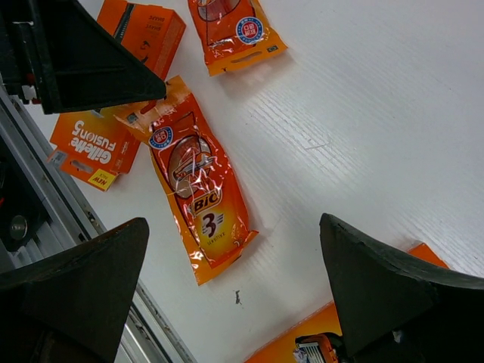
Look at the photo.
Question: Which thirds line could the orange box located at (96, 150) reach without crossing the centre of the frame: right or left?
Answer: Left

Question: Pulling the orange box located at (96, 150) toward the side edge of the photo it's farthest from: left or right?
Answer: Right

